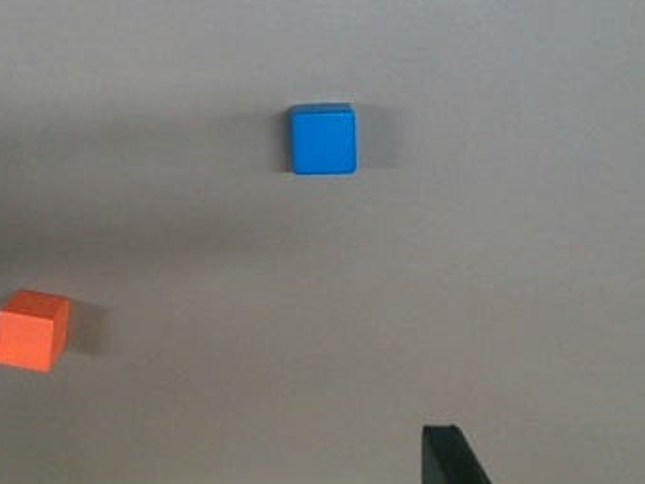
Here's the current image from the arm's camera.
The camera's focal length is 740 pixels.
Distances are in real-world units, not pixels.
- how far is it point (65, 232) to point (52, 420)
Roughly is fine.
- 190 millimetres.
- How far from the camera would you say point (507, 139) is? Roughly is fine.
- 622 millimetres.
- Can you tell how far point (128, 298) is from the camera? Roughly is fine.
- 659 millimetres.
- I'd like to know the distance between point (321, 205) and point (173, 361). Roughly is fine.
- 201 millimetres.
